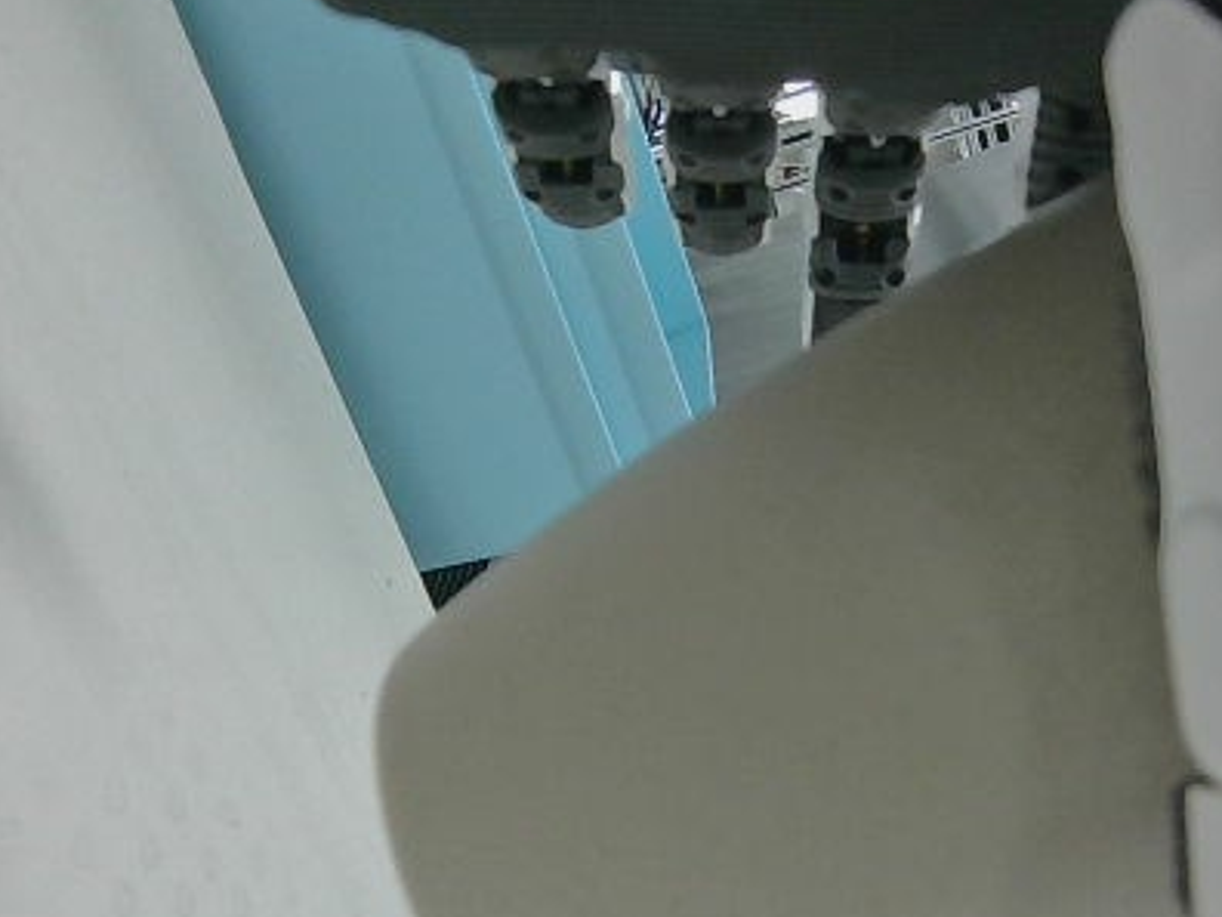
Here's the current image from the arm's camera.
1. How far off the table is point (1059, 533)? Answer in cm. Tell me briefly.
Point (1059, 533) is 19.6 centimeters above the table.
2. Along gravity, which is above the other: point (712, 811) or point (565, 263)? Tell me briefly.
The one that's higher is point (712, 811).
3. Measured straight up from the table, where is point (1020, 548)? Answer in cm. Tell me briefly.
Point (1020, 548) is 19.3 centimeters above the table.
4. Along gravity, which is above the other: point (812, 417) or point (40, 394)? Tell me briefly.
The one that's higher is point (812, 417).
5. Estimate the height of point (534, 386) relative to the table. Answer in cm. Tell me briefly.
Point (534, 386) is 6.5 centimeters above the table.
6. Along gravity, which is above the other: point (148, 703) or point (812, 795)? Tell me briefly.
The one that's higher is point (812, 795).
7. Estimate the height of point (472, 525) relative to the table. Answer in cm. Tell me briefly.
Measured up from the table, point (472, 525) is at 2.1 centimeters.
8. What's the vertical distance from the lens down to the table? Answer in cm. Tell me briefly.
The lens's height over the table is 18.6 centimeters.
